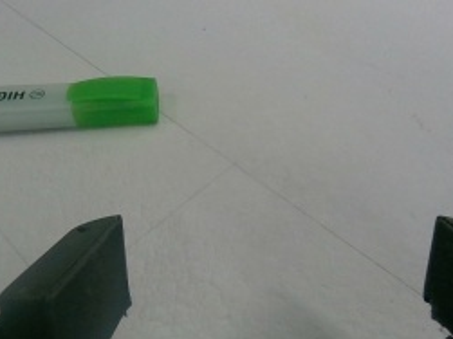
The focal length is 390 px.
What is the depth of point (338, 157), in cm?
18.6
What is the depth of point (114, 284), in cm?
8.9
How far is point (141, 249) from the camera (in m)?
0.156
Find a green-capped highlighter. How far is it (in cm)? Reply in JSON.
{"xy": [110, 101], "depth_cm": 18.6}
